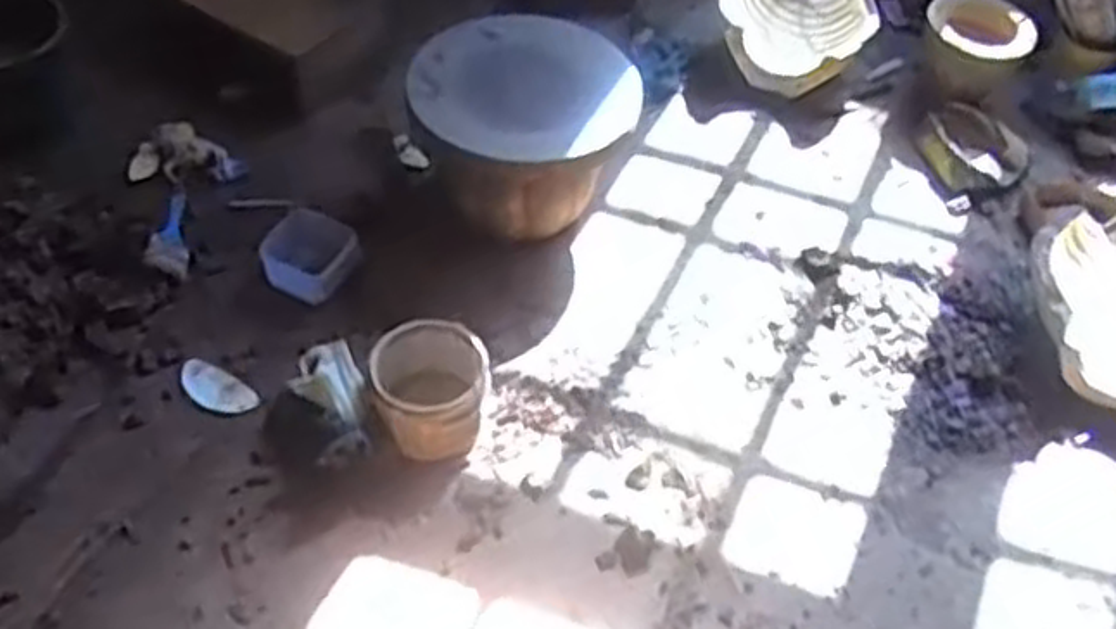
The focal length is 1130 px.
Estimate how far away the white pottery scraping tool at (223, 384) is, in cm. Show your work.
Edges: (180, 368), (257, 407)
True size across the line of sight ≈ 13.6 cm
Apparent size = sqrt((257 - 180)^2 + (407 - 368)^2) = 86 px
Depth = focal length * true size / apparent size = 1130 * 13.6 / 86 = 178.7 cm
